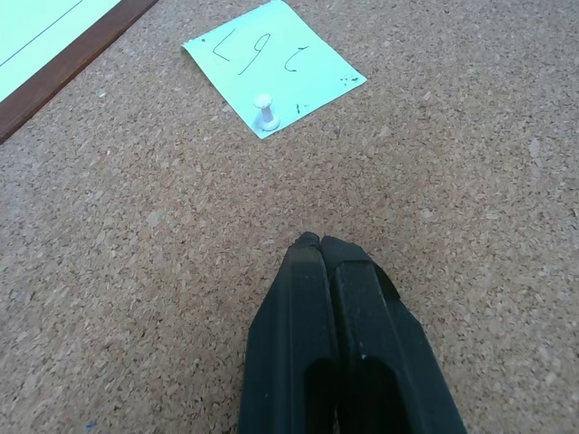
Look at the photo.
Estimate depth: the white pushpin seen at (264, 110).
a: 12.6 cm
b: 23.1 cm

a

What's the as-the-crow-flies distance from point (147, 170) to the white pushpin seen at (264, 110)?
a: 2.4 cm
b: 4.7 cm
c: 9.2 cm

b

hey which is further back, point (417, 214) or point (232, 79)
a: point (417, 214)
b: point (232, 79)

b

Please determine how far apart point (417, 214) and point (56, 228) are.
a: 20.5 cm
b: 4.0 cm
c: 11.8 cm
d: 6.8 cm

c

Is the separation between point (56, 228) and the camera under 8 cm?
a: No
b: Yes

a

